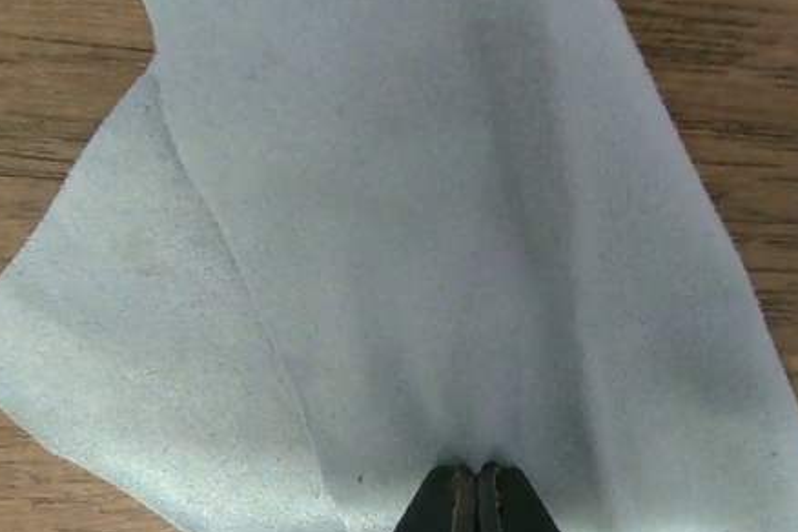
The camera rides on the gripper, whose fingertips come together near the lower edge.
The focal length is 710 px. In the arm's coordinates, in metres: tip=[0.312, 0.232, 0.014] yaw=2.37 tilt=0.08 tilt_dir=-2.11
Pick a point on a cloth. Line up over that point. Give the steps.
Cloth: at (390, 228)
Going straight down, the gripper lands at: (474, 499)
Error right in the picture ≈ -0.009 m
Error up in the picture ≈ 0.040 m
Picture right, in the arm's axes = (cos(yaw), sin(yaw)) = (cos(2.37), sin(2.37)) = (-0.717, 0.697)
Picture up, in the arm's axes = (-sin(yaw), cos(yaw)) = (-0.697, -0.717)
Move = error right × picture right + error up × picture up = -0.009 × (-0.717, 0.697) + 0.040 × (-0.697, -0.717) = (-0.021, -0.035) m
Goal = tip + move = (0.312, 0.232) + (-0.021, -0.035) = (0.291, 0.197) m
Length of the move = √((-0.021)² + (-0.035)²) = 0.041 m
Lined up before moving (within 0.02 m)? 0.041 ≥ 0.02, so no
